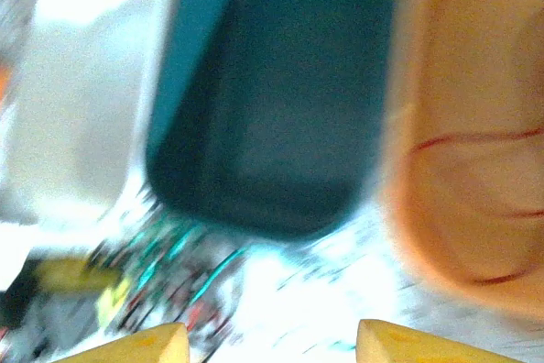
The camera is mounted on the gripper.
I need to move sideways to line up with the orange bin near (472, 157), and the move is 12.9 centimetres right.
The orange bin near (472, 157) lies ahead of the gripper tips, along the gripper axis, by 14.4 centimetres.
